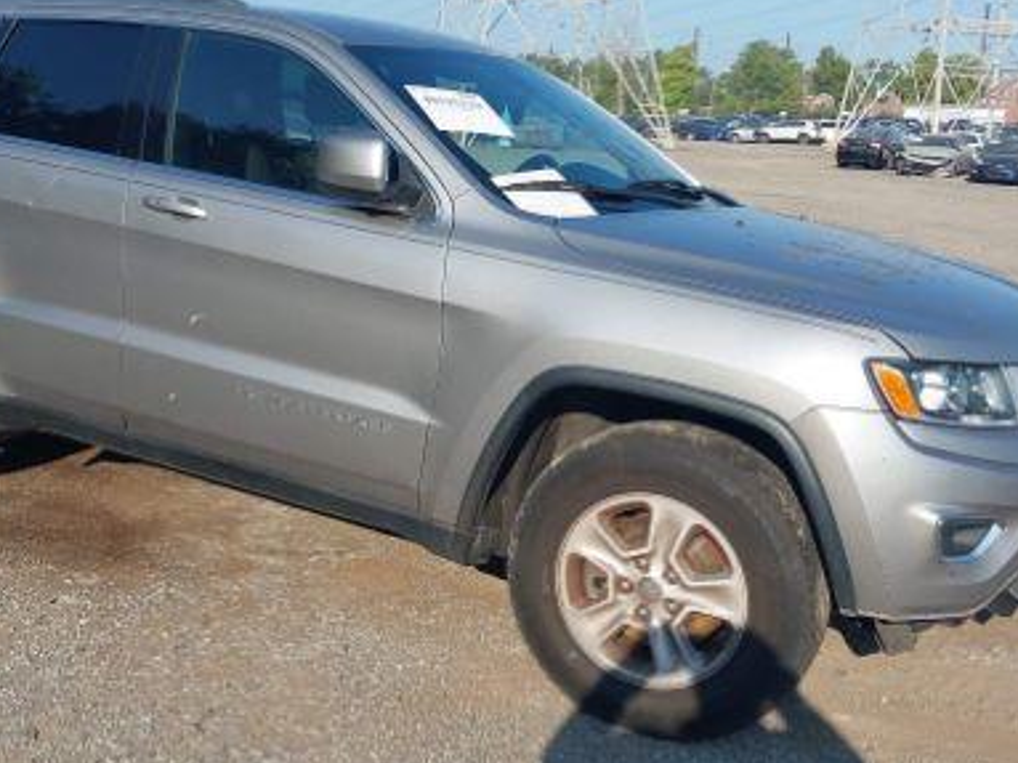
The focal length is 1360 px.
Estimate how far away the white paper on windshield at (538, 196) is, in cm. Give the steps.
Edge pixels: (492, 178), (596, 214)
Actual size: about 32.8 cm
Size in the image = sqrt((596 - 492)^2 + (214 - 178)^2) = 110 px
Distance from the camera = focal length * actual size / size in the image = 1360 * 32.8 / 110 = 405.5 cm
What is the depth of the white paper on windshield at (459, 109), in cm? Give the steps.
Edge pixels: (404, 89), (513, 137)
Actual size: about 37.7 cm
Size in the image = sqrt((513 - 404)^2 + (137 - 89)^2) = 119 px
Distance from the camera = focal length * actual size / size in the image = 1360 * 37.7 / 119 = 430.9 cm
